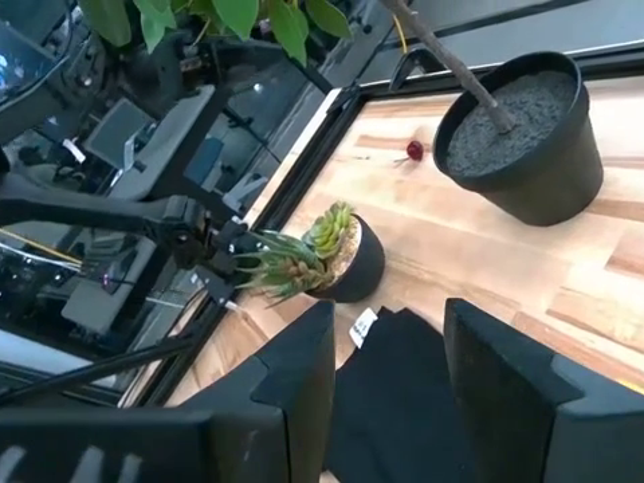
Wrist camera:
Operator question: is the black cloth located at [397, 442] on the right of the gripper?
Yes.
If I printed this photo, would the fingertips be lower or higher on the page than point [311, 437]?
Higher.
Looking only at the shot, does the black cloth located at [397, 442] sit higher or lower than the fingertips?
Lower.
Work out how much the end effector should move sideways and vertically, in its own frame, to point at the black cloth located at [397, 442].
23 mm right, then 212 mm down.
